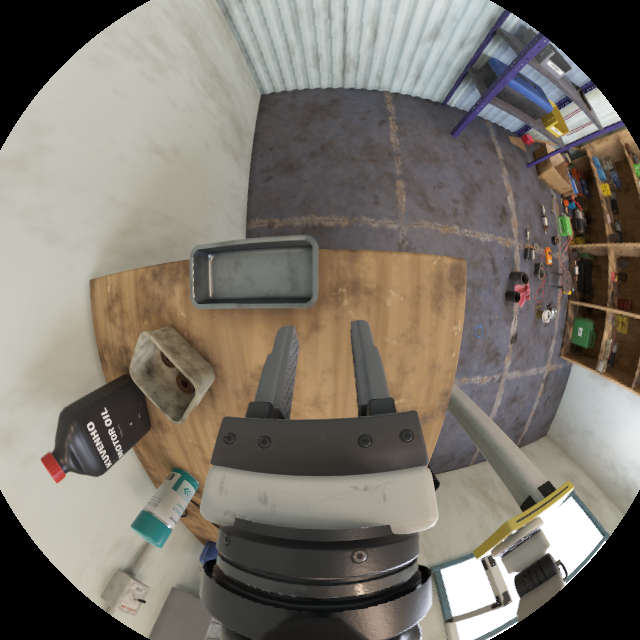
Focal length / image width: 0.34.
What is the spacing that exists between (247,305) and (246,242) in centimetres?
6.0

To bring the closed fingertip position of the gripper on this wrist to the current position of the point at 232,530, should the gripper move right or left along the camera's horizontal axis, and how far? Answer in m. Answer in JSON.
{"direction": "left", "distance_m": 0.025}

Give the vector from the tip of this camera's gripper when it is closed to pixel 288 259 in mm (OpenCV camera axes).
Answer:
(-35, -71, 90)

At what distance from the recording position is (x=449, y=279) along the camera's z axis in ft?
0.71

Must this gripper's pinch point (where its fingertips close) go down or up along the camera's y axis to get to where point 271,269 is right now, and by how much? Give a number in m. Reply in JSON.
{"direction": "up", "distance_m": 0.061}

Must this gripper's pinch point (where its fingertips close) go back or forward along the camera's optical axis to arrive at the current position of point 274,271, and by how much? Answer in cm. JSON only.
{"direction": "forward", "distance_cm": 9.3}

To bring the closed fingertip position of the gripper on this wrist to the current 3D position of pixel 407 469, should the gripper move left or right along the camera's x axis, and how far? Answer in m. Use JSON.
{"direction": "right", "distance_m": 0.022}

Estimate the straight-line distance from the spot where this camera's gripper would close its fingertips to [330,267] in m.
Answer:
0.11

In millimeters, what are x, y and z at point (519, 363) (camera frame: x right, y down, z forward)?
(1461, 318, 1103)

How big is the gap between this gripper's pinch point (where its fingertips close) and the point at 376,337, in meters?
0.12

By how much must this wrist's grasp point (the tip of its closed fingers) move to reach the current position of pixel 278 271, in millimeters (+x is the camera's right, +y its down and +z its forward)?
(-46, -59, 92)

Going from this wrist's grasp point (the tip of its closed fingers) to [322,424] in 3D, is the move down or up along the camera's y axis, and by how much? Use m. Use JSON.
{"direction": "down", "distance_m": 0.025}

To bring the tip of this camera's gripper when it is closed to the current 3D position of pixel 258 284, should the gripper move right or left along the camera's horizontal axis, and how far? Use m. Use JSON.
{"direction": "left", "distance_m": 0.068}

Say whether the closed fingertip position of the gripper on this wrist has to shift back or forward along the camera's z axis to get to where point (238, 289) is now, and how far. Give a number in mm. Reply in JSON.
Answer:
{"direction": "forward", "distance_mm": 98}

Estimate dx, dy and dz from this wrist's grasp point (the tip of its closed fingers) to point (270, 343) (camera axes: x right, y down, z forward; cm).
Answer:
(-5.8, 1.8, 11.1)

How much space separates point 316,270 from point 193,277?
128 mm

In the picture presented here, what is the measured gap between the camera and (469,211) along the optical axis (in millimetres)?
960

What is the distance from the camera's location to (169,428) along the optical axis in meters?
0.28

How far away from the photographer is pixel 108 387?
0.21 metres
